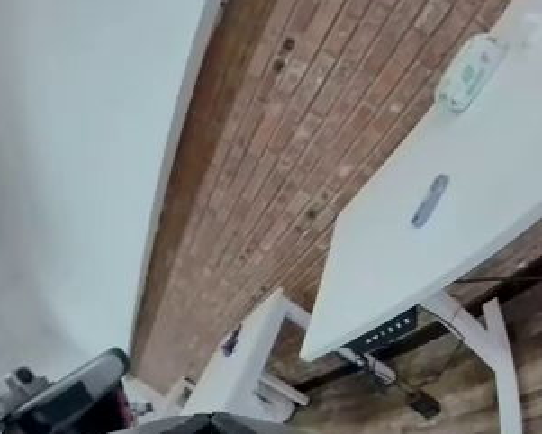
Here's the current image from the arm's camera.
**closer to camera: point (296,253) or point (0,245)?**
point (296,253)

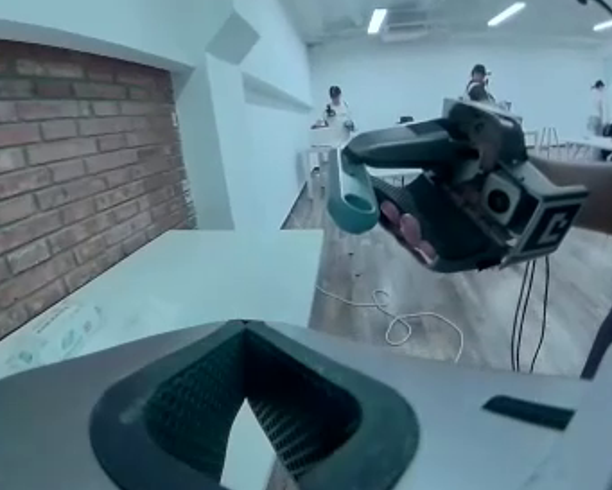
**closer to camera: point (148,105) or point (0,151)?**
point (0,151)

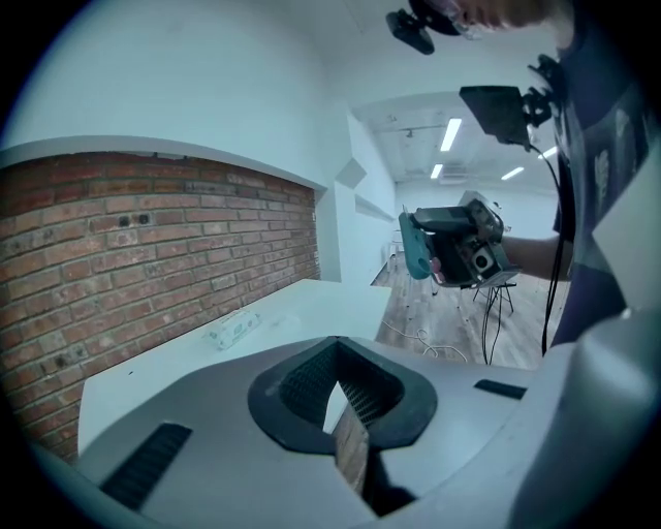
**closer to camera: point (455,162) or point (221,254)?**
point (221,254)

